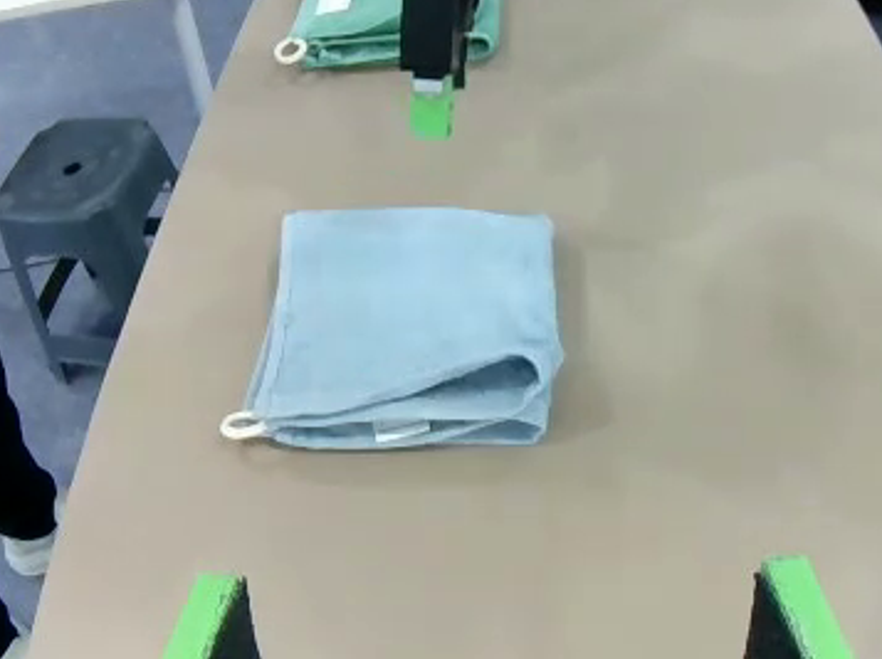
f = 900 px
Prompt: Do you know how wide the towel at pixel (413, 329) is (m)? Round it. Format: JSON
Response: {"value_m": 0.18}

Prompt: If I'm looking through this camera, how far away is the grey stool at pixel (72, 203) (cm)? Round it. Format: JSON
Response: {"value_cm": 133}

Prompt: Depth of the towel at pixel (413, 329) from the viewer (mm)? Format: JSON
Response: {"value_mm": 551}

